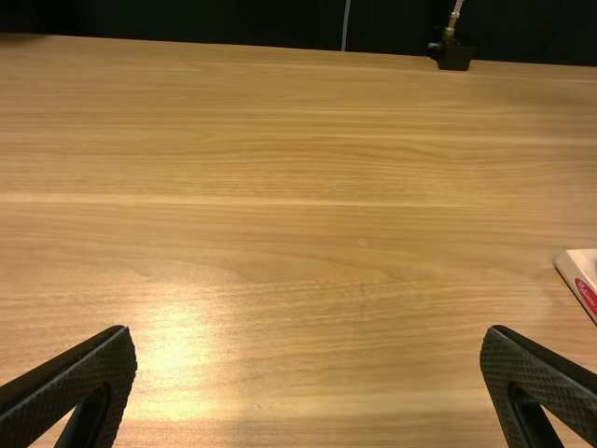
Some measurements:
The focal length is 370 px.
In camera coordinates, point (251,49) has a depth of 54.3 cm.
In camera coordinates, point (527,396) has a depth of 6.6 cm.
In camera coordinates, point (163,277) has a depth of 24.6 cm.
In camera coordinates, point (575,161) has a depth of 39.1 cm.
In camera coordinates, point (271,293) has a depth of 24.4 cm.
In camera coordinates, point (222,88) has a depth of 44.8 cm.
